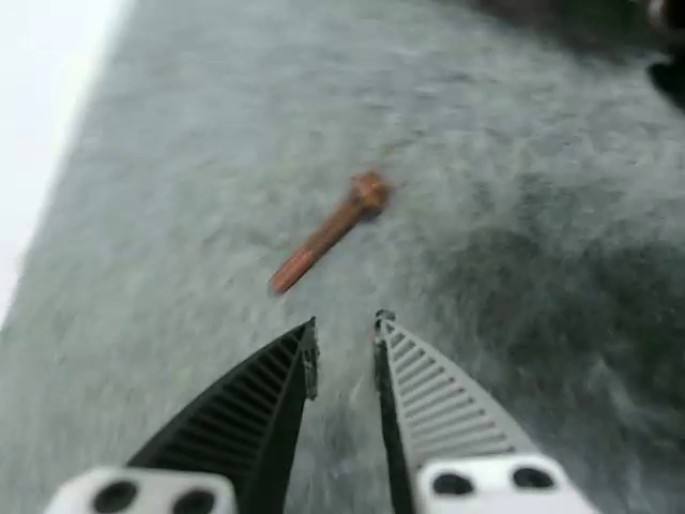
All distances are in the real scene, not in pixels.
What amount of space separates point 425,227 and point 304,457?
4.97 inches

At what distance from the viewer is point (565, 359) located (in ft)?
0.603

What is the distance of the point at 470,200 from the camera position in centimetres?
21.4

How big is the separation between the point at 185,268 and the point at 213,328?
0.046 m

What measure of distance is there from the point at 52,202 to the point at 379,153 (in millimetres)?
289

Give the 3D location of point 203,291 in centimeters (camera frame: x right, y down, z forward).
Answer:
(-8.3, 2.0, 29.1)

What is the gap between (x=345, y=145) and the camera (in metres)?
0.256

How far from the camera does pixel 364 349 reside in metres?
0.229

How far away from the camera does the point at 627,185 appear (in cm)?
18.3

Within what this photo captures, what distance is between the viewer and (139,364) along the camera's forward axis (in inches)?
12.21

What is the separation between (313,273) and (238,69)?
15.1cm

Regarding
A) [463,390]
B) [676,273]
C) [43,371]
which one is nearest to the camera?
[463,390]

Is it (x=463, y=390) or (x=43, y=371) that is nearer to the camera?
(x=463, y=390)

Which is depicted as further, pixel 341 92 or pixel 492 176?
pixel 341 92

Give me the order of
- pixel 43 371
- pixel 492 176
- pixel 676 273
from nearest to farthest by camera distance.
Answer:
pixel 676 273 < pixel 492 176 < pixel 43 371

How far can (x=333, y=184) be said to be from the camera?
0.837ft

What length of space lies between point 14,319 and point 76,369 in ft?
0.274

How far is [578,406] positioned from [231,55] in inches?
11.08

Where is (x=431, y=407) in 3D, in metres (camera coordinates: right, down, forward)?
(0.017, 0.027, 0.089)

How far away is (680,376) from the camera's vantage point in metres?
0.165

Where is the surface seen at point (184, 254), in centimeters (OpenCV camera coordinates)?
(-9.9, -0.2, 30.5)

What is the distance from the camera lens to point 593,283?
18.3cm

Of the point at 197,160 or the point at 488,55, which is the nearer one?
the point at 488,55
